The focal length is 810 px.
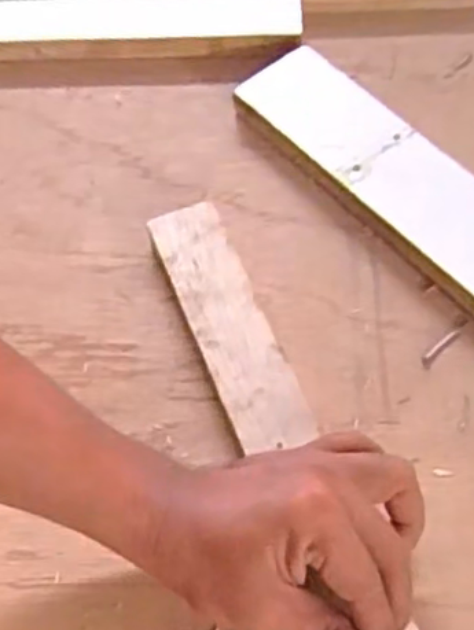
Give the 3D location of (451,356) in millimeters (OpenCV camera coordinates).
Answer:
(124, 25, 464)

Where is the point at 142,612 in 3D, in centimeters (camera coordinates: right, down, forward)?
(-4.8, 15.3, 40.6)

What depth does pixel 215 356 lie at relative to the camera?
459 mm

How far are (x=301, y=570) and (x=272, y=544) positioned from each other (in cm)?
1.9

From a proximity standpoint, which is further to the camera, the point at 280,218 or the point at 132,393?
the point at 280,218

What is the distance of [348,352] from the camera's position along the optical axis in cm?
47.5

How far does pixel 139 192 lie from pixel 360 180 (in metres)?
0.142

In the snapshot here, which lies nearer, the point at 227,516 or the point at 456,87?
the point at 227,516

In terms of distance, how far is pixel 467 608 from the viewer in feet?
1.292

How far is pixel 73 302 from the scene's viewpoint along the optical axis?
50.4 centimetres

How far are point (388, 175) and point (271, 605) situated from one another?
28.1 cm

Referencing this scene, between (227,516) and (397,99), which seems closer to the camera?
(227,516)

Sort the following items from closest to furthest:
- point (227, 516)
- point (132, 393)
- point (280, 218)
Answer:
1. point (227, 516)
2. point (132, 393)
3. point (280, 218)

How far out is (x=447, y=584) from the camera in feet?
1.314

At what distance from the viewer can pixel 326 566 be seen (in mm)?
339

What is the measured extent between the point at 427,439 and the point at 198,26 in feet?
1.081

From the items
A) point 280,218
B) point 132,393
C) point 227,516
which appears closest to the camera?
point 227,516

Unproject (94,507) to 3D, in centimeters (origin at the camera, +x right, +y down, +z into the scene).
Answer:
(-6.4, 8.7, 36.1)

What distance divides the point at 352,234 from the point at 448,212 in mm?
59

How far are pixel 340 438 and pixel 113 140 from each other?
0.897ft

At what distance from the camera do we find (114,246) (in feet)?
1.711

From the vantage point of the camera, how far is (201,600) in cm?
35.5

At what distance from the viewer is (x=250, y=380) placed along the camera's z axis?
448 millimetres
